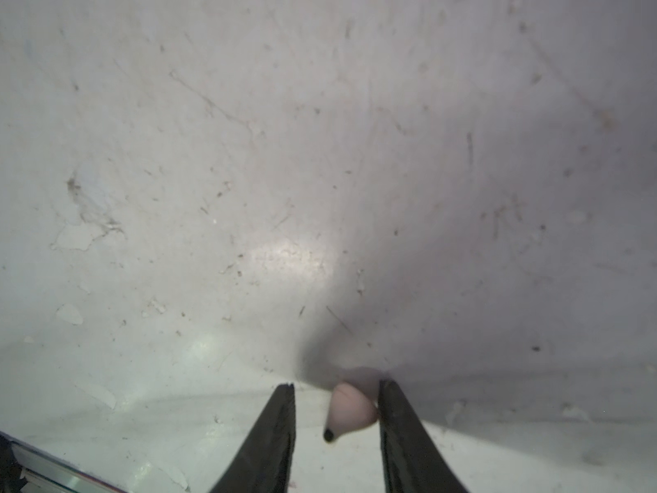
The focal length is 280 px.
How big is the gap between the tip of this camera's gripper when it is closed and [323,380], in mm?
8

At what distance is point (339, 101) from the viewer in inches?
2.71

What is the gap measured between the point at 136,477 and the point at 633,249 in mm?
253

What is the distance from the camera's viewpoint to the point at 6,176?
0.371 ft

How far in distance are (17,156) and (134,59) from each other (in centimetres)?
7.1

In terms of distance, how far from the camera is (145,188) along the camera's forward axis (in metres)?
0.096

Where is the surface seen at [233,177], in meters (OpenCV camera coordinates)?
(-0.029, -0.020, 0.085)

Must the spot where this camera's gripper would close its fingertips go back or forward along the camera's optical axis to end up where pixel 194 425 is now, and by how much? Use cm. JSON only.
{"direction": "forward", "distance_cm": 4.1}

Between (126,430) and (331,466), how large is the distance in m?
0.119

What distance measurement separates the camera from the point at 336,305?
91 mm

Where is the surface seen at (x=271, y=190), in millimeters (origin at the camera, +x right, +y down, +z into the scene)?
(-17, -16, 83)

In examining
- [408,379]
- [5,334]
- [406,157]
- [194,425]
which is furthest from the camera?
[5,334]

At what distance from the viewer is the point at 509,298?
7.4cm

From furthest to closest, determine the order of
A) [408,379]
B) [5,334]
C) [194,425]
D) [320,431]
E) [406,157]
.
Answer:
1. [5,334]
2. [194,425]
3. [320,431]
4. [408,379]
5. [406,157]

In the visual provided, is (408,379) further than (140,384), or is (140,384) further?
(140,384)

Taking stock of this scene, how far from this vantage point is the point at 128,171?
0.095 metres

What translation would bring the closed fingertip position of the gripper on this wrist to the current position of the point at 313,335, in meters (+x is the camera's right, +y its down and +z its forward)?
(-0.006, -0.019, 0.002)

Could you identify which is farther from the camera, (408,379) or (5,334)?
(5,334)

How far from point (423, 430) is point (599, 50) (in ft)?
0.287

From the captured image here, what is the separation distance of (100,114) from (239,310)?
76mm

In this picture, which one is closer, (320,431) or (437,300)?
(437,300)

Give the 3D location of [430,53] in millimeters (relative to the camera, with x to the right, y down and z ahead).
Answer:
(23, -41, 60)

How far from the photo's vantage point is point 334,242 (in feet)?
0.272

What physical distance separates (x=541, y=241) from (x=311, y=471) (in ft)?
0.409

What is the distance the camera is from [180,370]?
0.125 m

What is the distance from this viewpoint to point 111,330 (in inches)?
5.06

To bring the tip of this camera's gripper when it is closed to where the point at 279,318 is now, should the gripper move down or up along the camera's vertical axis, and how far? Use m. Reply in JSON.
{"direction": "up", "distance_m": 0.024}
